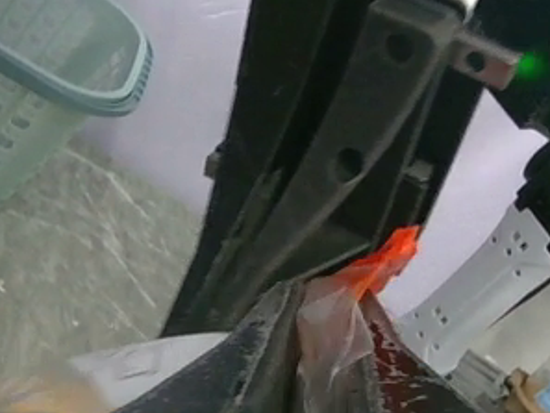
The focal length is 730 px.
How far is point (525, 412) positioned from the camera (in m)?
1.106

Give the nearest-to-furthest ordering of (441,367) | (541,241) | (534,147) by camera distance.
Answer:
1. (541,241)
2. (441,367)
3. (534,147)

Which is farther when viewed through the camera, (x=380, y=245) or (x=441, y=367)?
(x=441, y=367)

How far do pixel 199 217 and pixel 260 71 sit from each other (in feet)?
2.280

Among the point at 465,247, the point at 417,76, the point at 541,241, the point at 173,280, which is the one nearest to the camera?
the point at 417,76

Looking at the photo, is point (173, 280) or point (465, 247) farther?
point (465, 247)

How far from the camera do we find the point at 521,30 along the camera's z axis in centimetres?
29.6

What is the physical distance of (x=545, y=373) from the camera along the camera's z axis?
1.120m

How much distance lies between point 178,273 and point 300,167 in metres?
0.599

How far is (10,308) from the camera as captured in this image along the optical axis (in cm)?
59.2

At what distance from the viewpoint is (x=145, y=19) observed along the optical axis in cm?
80.4

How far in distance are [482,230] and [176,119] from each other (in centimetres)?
44.8

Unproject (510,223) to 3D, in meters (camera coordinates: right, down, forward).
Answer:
(0.192, 0.014, 0.577)

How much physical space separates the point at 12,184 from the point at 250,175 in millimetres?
456

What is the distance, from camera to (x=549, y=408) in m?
1.092

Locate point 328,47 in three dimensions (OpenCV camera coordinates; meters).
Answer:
(0.015, -0.043, 0.194)

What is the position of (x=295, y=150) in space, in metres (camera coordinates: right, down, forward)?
(0.006, -0.015, 0.202)

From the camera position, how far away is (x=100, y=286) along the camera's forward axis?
68.2 centimetres

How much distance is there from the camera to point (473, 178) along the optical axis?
3.115 feet

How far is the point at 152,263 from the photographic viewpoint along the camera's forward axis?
2.492 ft

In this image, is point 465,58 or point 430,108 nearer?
point 465,58

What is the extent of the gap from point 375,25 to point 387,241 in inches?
2.94

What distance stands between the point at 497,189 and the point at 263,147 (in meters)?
0.824
